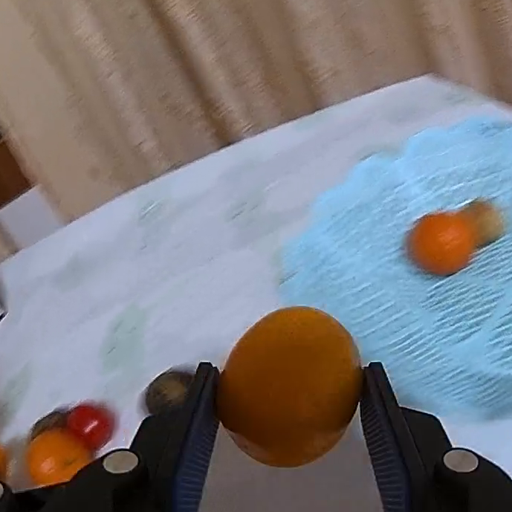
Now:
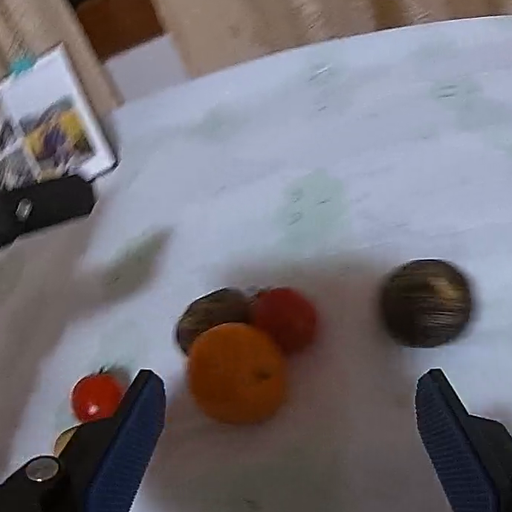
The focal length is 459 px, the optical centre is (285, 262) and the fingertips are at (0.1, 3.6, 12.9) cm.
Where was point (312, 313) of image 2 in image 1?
[108, 416]
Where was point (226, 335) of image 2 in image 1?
[46, 438]
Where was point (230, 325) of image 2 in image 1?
[49, 431]
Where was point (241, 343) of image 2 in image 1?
[54, 442]
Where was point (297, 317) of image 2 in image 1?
[96, 420]
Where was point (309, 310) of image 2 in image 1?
[106, 414]
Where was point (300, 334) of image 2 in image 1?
[97, 431]
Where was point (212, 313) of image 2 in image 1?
[44, 425]
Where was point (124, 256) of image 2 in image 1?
[7, 390]
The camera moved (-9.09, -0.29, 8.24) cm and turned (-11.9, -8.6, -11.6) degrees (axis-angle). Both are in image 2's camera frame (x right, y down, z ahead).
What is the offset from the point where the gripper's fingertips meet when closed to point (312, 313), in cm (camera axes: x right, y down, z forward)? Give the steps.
Same point in image 1: (108, 416)
Lens distortion: too large to triangulate
Depth ≈ 19.5 cm
Right of the camera = (x − centre x) × depth ÷ focal length = (312 − 285) × 19.5 ÷ 459 = 1.1 cm
Down from the camera = (y − centre y) × depth ÷ focal length = (313 − 262) × 19.5 ÷ 459 = 2.2 cm
From the fingertips = (right, down, depth) − fingertips = (1.1, 2.2, 19.5) − (0.1, 3.6, 12.9) = (1.0, -1.4, 6.6) cm
Between the fingers? no
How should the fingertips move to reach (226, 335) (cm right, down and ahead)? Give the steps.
Same point in image 1: (46, 438)
Lens distortion: too large to triangulate
Depth ≈ 17.6 cm
Right of the camera = (x − centre x) × depth ÷ focal length = (226 − 285) × 17.6 ÷ 459 = -2.3 cm
Down from the camera = (y − centre y) × depth ÷ focal length = (335 − 262) × 17.6 ÷ 459 = 2.8 cm
From the fingertips = (right, down, depth) − fingertips = (-2.3, 2.8, 17.6) − (0.1, 3.6, 12.9) = (-2.4, -0.8, 4.7) cm
Between the fingers? no
